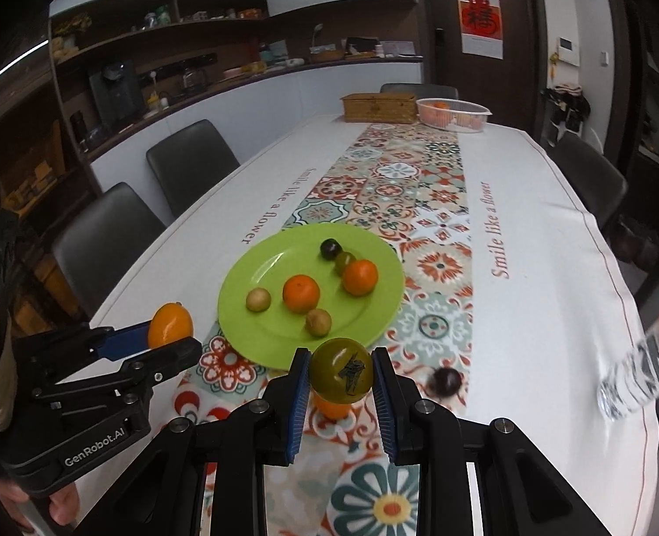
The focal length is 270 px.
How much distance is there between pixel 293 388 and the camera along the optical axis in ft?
0.293

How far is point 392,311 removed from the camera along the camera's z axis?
0.258 m

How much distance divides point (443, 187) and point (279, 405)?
0.484 meters

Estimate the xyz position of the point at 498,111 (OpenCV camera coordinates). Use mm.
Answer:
(1358, -1314, 1622)

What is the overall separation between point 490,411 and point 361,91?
1.957 m

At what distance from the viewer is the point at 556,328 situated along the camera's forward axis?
0.223 m

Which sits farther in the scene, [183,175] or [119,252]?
[183,175]

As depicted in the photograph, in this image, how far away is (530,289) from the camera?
269 millimetres

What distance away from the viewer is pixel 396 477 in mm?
163

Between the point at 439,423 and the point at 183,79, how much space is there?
6.117 feet

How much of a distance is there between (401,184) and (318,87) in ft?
5.459

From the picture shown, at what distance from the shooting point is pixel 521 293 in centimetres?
26.7

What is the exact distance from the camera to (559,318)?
0.230 m

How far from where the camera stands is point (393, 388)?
87 millimetres

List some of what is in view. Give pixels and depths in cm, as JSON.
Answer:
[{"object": "green fruit", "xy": [342, 370], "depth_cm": 10.5}]

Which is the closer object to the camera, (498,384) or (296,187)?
(498,384)

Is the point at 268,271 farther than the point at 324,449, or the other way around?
the point at 268,271

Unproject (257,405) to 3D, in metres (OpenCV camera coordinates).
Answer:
(-0.024, 0.044, 0.077)
